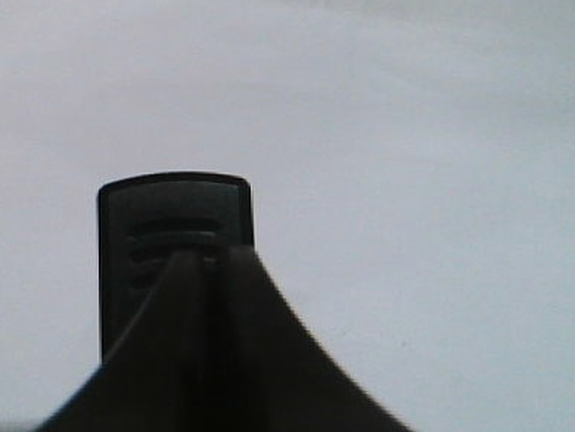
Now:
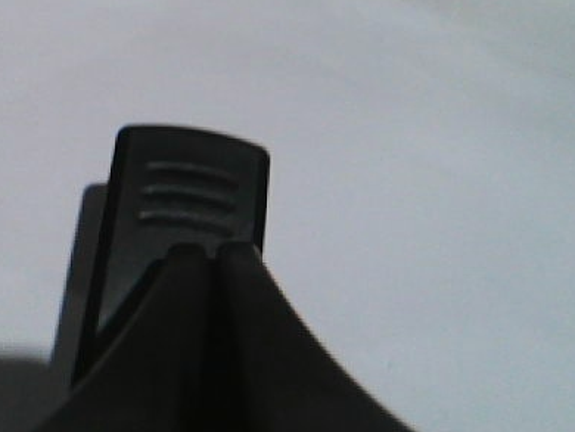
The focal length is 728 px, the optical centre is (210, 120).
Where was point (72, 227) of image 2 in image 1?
hidden
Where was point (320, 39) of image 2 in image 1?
[303, 63]
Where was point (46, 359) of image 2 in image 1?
hidden
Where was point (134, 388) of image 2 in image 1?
on the gripper
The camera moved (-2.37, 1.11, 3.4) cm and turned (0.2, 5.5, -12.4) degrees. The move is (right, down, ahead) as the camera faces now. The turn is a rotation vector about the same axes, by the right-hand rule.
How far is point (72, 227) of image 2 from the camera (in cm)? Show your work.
Match in image 1: hidden, so can't triangulate
Estimated depth ~ 18.5 cm
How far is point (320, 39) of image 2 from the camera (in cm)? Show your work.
Match in image 1: (303, 63)
Lens distortion: small
Without the rotation = (303, 63) rotated by (-0.2, -5.5, 12.4) degrees = (243, 80)
Shift in x = 243 - 320 = -77 px
Pixels from centre = 243 - 210 = 33 px
Depth = (focal length * move right - pixels from centre * move ahead) / shift = (728 * (-2.37) - 33 * 3.4) / (-77) = (-1725.36 - 112.2) / (-77) = -1837.56 / (-77) = 23.9 cm
